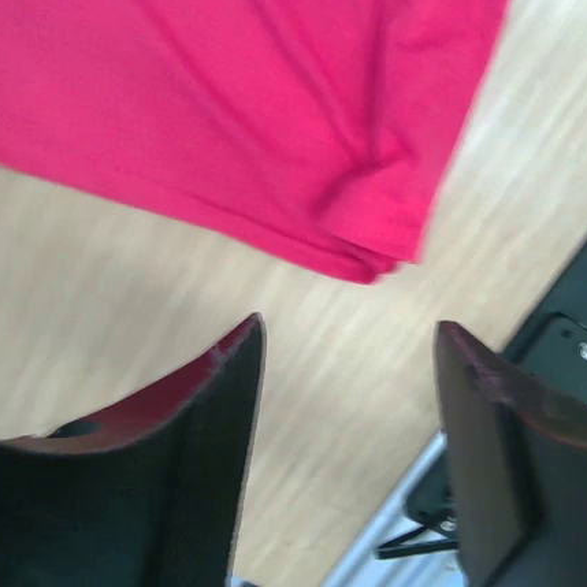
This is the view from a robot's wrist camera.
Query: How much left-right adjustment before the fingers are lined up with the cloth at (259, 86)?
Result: Left: 6.0 centimeters.
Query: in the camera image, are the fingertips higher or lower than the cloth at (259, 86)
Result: Lower.
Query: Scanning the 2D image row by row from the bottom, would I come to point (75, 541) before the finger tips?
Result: Yes.
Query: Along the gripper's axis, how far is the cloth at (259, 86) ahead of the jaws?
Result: About 21.1 centimeters.
